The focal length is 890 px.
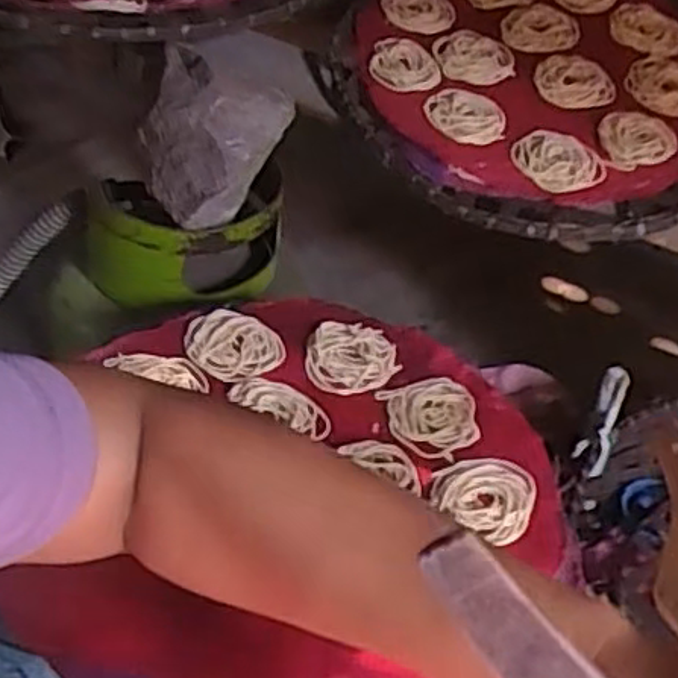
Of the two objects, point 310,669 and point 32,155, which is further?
point 32,155

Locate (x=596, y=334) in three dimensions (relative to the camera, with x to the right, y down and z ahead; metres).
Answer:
(0.349, -0.007, 1.218)

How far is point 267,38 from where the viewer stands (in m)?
0.86

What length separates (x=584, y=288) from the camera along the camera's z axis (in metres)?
1.22

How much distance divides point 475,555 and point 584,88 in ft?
2.23

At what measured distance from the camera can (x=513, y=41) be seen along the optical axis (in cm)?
85.4

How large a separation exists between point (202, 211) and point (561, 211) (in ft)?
0.98

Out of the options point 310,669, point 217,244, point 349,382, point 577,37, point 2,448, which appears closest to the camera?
point 2,448

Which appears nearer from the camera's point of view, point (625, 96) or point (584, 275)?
point (625, 96)

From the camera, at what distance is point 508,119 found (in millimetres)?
809

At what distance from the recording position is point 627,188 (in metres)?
0.75

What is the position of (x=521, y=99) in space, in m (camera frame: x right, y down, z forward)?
(0.169, -0.223, 0.825)

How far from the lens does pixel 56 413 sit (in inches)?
13.54

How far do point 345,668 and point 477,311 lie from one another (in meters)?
0.79

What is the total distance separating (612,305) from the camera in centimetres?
121.5

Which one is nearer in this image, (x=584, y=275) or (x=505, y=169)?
(x=505, y=169)

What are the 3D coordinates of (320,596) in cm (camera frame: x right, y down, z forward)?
(-0.7, 10.0, 35.1)

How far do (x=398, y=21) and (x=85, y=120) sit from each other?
745mm

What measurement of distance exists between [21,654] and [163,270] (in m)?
0.32

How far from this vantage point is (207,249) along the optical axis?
2.467 feet

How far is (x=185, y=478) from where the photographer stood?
360mm

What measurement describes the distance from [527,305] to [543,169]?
0.49m

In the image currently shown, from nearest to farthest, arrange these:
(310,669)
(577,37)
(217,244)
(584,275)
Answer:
(310,669) < (217,244) < (577,37) < (584,275)
